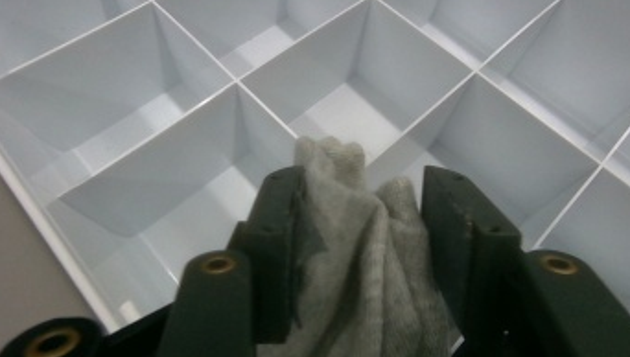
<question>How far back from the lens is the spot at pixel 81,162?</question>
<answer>I'd say 20.3 cm.</answer>
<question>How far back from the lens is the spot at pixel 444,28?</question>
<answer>I'd say 25.0 cm.</answer>
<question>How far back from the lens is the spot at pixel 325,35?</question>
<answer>I'd say 18.2 cm.</answer>
